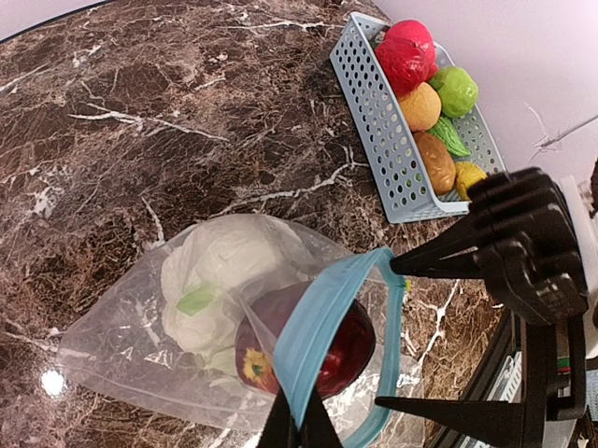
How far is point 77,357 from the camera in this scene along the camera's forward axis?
200 mm

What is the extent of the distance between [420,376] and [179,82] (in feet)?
1.413

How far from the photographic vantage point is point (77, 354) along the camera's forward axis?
0.661 ft

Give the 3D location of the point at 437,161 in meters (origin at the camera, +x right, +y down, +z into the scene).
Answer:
(0.190, -0.082, 0.381)

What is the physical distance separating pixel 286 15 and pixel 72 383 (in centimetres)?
54.2

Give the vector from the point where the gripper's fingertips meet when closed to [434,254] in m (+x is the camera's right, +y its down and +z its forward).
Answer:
(0.077, -0.038, 0.072)

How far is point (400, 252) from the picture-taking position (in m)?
0.366

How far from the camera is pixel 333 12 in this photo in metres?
0.489

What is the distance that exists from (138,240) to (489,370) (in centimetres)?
47.9

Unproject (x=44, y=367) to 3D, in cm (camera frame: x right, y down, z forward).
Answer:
(-19.8, 11.4, 18.6)

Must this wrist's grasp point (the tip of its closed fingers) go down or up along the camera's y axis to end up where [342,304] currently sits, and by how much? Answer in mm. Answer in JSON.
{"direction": "up", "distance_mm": 31}

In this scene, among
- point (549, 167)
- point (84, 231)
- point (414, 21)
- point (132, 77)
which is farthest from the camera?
point (549, 167)

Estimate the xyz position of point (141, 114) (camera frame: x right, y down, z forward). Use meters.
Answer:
(-0.151, -0.112, 0.288)

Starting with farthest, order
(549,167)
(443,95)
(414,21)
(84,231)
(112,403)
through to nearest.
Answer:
(549,167) > (443,95) > (414,21) > (84,231) > (112,403)

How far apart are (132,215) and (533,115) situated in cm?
75.0

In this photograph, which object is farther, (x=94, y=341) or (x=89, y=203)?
(x=89, y=203)

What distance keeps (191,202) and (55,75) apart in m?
0.220

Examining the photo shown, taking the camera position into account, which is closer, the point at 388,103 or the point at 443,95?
the point at 388,103

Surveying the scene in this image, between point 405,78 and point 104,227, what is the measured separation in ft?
1.158

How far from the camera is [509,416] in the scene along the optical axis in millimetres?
93

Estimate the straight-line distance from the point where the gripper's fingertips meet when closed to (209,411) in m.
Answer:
0.180

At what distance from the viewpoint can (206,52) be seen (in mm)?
345

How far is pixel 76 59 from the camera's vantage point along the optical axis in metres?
0.272

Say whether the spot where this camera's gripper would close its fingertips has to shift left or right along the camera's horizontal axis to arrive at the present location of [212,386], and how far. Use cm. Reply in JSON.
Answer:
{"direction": "left", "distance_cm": 6.5}

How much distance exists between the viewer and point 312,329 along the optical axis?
0.087 meters

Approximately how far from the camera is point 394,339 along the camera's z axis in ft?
0.590

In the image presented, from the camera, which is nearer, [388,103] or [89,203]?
[89,203]
